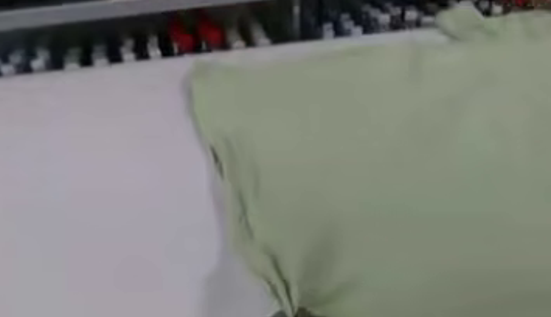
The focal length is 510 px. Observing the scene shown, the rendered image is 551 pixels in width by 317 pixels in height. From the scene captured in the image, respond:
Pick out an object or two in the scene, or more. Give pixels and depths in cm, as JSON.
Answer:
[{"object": "shirt", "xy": [494, 171], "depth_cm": 38.3}]

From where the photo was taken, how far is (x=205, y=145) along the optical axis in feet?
1.518

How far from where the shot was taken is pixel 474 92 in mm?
504

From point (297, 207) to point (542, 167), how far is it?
191 mm

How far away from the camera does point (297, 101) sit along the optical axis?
19.68 inches

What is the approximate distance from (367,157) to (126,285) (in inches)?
8.24

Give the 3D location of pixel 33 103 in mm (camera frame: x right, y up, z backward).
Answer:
(-267, 60, -560)

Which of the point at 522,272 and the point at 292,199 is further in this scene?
the point at 292,199

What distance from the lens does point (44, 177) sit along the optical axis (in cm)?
42.6

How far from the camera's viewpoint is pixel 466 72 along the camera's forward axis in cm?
54.6

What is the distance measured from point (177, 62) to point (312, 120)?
25.1 cm

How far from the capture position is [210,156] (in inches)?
17.57

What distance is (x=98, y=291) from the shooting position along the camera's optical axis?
31.0cm

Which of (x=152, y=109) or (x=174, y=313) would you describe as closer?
(x=174, y=313)

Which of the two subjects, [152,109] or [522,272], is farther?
[152,109]

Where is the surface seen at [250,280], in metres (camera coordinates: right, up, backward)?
(-0.016, -0.076, -0.314)

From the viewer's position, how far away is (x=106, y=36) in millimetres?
1522

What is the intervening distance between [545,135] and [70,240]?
38.3 cm
